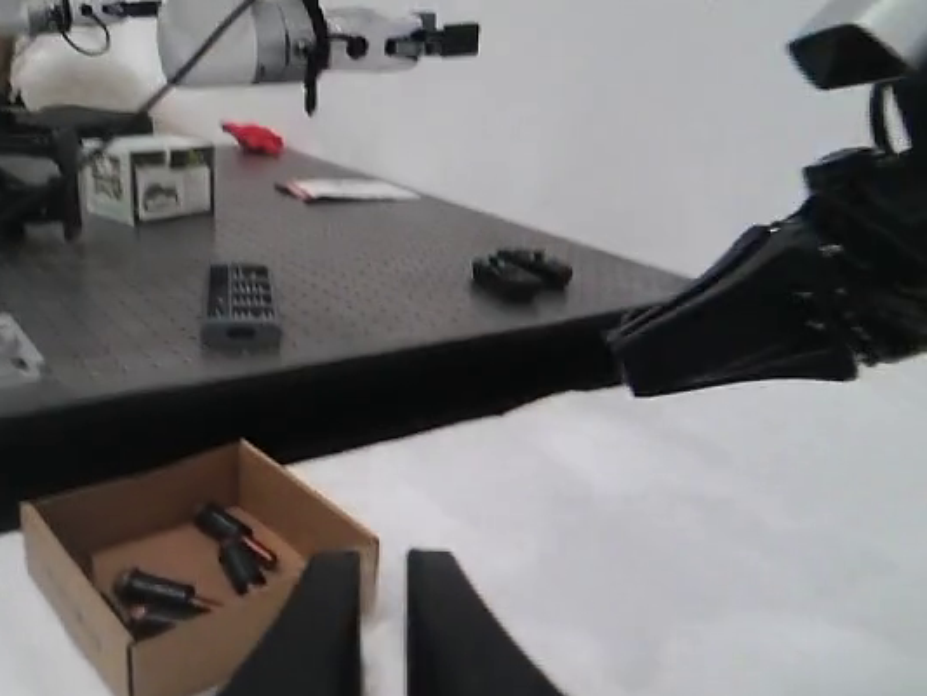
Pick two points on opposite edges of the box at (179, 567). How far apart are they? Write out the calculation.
Real span ≈ 15.8 cm
Endpoints: (61, 622), (326, 499)
Span in the image = √((326 − 61)² + (622 − 499)²) = 292 px
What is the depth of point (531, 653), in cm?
47.0
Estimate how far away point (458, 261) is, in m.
1.022
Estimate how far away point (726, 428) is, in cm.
75.4
